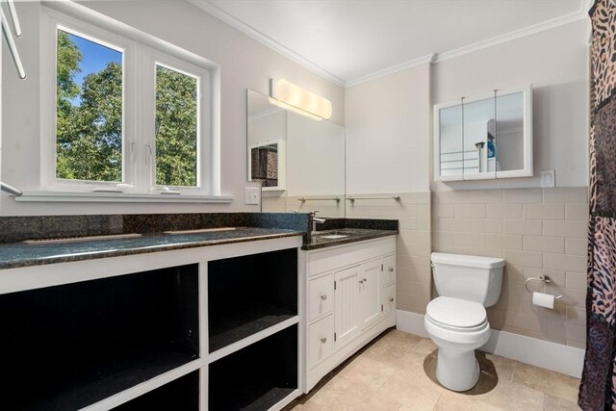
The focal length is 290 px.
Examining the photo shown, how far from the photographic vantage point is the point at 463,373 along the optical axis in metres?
1.70

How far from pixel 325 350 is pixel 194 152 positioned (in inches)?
57.5

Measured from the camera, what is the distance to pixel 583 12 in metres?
1.81

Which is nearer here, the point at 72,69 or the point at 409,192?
the point at 72,69

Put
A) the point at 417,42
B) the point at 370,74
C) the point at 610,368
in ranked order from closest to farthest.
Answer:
the point at 610,368
the point at 417,42
the point at 370,74

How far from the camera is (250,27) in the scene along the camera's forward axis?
1971mm

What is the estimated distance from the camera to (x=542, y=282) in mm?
1967

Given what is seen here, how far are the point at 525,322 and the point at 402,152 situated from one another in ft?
5.00

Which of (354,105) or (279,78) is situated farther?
(354,105)

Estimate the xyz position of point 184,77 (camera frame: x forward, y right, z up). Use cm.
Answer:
(181, -76, 79)

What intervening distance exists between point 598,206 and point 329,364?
5.37ft

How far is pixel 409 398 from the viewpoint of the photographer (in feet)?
5.35

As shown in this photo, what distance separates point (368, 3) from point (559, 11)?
121 centimetres

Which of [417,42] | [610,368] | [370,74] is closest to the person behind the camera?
[610,368]

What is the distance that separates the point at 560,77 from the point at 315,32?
5.42 feet

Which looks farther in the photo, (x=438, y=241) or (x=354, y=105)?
(x=354, y=105)

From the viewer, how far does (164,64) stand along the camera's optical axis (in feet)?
5.57

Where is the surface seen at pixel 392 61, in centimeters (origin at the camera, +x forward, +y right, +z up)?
(245, 70, 121)

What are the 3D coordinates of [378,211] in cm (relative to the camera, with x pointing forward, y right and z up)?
(263, 64, -5)

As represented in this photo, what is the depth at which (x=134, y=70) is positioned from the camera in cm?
157

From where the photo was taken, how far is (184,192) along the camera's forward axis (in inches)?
69.8

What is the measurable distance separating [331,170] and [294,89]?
79 cm

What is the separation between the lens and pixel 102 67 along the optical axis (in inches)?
58.7
